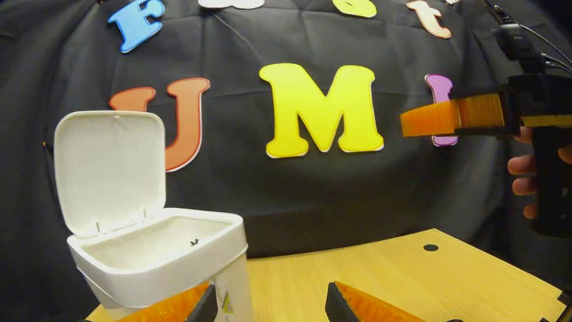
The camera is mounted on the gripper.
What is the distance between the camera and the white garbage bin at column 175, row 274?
around 17.3 cm

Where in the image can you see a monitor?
no monitor in this image

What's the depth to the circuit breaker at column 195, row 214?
no circuit breaker in this image

